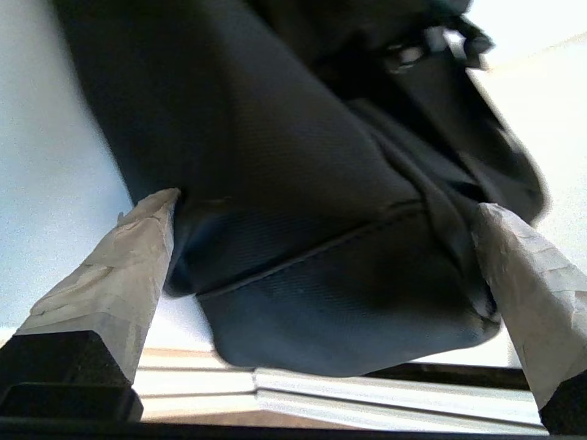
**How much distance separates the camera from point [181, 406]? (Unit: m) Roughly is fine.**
About 0.67 m.

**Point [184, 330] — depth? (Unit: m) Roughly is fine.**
About 0.70 m.

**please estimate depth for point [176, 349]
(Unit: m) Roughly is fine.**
About 0.68 m.

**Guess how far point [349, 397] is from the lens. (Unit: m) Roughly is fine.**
About 0.65 m.

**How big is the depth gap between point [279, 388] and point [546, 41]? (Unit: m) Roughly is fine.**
About 0.13 m.

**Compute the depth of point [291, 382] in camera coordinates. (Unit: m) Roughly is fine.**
About 0.72 m.

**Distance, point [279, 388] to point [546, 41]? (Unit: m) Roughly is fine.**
About 0.74 m.

